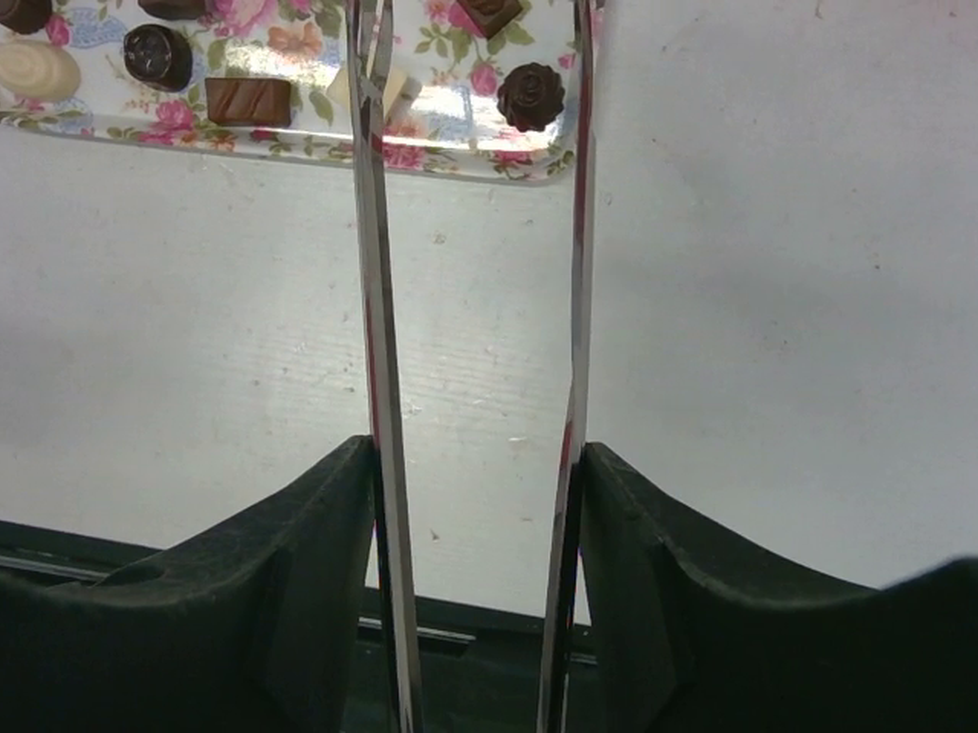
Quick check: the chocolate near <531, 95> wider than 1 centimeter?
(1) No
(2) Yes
(2) Yes
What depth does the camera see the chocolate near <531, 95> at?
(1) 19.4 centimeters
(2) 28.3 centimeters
(2) 28.3 centimeters
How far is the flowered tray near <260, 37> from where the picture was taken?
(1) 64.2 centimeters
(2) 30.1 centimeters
(2) 30.1 centimeters
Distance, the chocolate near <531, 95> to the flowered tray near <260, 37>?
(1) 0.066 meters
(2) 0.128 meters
(2) 0.128 meters
